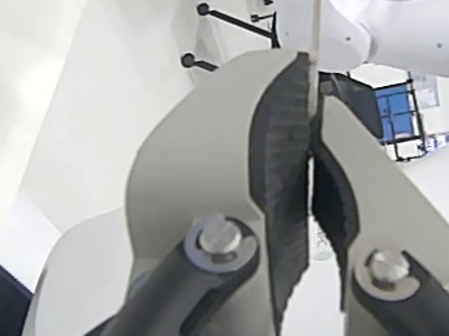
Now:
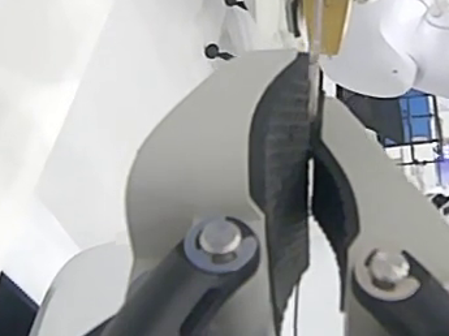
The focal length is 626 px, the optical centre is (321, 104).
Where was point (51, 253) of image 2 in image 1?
[42, 240]
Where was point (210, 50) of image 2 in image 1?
[186, 59]
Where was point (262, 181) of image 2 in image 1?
on the gripper
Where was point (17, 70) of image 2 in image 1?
[6, 54]
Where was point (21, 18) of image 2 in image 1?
[7, 9]
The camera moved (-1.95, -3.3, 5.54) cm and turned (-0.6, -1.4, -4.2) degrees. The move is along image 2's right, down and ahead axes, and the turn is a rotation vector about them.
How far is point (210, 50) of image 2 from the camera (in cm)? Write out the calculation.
In image 1: (186, 59)
Lens distortion: small
With the camera's turn undone = (186, 59) rotated by (0.6, 1.4, 4.2) degrees = (206, 43)
Shift in y = 43 − 50 = -7 px, too small to triangulate
Depth by eye ≈ 251.5 cm
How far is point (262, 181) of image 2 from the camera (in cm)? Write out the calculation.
In image 1: it moves with the camera, so can't triangulate
Depth by eye ≈ 9.8 cm
